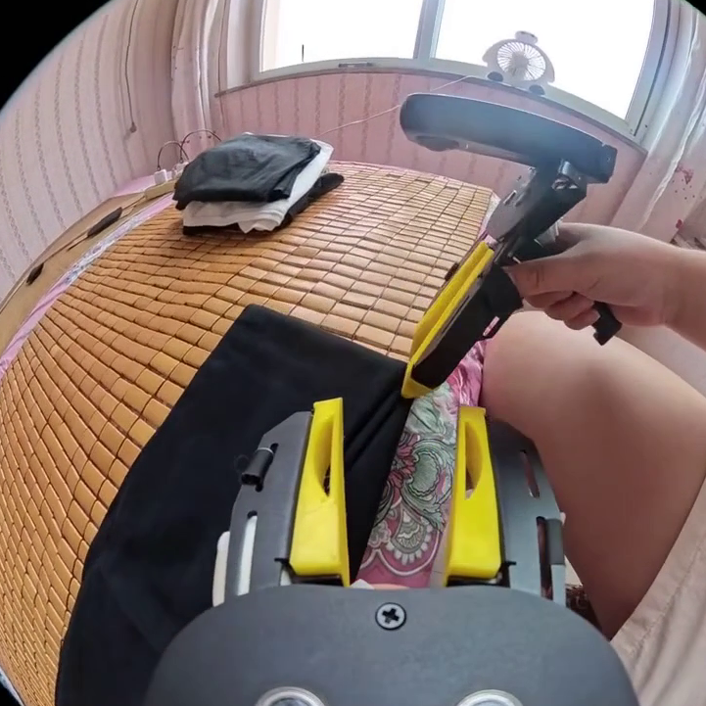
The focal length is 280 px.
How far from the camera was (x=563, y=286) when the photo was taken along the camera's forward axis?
12.7 cm

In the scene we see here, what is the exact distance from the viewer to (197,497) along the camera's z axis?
185 mm

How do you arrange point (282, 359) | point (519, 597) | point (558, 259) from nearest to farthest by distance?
point (519, 597) < point (558, 259) < point (282, 359)

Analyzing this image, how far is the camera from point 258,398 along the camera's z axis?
244 mm

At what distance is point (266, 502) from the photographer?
73mm

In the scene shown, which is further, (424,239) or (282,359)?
(424,239)

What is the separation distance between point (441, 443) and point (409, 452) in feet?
0.127

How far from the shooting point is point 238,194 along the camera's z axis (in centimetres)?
44.0

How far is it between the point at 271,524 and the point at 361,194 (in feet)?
2.194

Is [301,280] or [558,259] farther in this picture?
[301,280]

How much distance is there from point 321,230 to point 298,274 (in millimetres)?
137

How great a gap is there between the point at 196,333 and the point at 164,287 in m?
0.161

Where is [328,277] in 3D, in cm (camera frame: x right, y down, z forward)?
(-3.4, -10.2, 37.2)

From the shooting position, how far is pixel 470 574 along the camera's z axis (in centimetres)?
4.8

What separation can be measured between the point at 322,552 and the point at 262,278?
375 mm

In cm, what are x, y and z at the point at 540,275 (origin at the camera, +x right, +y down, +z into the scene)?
(10.3, -4.8, 13.2)

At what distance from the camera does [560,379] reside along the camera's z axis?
193mm

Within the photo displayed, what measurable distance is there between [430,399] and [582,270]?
0.181 m

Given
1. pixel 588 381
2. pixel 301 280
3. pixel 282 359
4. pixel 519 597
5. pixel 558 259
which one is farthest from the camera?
pixel 301 280

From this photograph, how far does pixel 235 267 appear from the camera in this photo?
0.402m

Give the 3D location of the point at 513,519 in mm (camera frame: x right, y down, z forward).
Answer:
(44, 45, 58)

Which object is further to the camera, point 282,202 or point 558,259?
point 282,202

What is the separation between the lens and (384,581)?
16.8 cm
